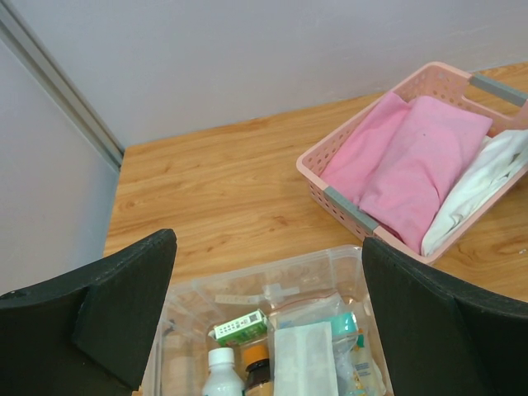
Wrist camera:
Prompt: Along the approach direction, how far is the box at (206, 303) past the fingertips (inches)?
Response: 2.3 inches from the fingertips.

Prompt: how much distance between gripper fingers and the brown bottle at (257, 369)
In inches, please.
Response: roughly 9.8 inches

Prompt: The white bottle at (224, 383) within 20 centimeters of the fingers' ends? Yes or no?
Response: no

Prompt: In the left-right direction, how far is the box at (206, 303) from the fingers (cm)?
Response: Close to 6.9 centimeters left.

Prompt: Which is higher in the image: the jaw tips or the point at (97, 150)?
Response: In the image, the point at (97, 150) appears higher than the jaw tips.

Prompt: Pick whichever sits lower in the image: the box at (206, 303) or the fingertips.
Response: In the image, the box at (206, 303) appears lower than the fingertips.

